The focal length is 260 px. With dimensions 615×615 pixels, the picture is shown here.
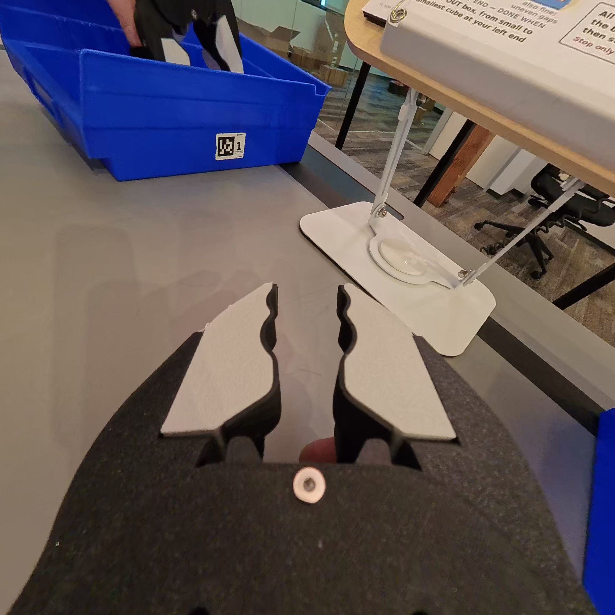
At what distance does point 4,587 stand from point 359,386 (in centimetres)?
15.7

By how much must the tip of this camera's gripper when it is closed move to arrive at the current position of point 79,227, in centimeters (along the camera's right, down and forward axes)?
(-19.0, -5.6, 7.2)

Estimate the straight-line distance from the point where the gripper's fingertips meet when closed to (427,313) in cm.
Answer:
17.5

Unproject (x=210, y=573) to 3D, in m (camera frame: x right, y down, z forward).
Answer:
(-0.015, 0.040, 0.039)

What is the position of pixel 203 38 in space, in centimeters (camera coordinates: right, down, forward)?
(-11.5, -29.7, 28.5)

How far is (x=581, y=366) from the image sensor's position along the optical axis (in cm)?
28.9

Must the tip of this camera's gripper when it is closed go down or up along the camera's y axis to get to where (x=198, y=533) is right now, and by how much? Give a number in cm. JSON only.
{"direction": "down", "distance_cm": 4.8}

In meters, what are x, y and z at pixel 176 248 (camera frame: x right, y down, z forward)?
(-0.117, -0.053, 0.230)

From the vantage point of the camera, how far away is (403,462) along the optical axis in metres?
0.064

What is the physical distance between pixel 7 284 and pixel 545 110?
354 millimetres

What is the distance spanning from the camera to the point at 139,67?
0.207 metres

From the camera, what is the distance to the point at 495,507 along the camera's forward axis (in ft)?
0.164

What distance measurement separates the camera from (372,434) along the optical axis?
6.7cm

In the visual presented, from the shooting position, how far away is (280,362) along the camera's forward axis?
19.0 centimetres

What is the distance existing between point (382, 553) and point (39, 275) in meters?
0.249

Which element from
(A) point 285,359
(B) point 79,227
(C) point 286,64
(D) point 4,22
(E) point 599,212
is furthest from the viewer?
(E) point 599,212

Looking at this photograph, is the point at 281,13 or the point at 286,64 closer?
the point at 286,64

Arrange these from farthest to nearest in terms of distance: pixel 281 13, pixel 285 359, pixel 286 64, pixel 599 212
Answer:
pixel 281 13
pixel 599 212
pixel 286 64
pixel 285 359

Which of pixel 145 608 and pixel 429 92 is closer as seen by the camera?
pixel 145 608

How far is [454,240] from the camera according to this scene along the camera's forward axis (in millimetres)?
401

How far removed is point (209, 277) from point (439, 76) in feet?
0.754

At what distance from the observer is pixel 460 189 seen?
2961 millimetres

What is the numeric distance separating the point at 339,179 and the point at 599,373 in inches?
16.43

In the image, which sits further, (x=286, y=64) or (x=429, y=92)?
(x=286, y=64)

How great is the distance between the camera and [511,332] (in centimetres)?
29.3

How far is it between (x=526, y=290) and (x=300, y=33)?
613.7cm

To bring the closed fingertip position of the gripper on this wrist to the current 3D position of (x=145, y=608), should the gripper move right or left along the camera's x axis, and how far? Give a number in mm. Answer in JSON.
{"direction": "left", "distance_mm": 23}
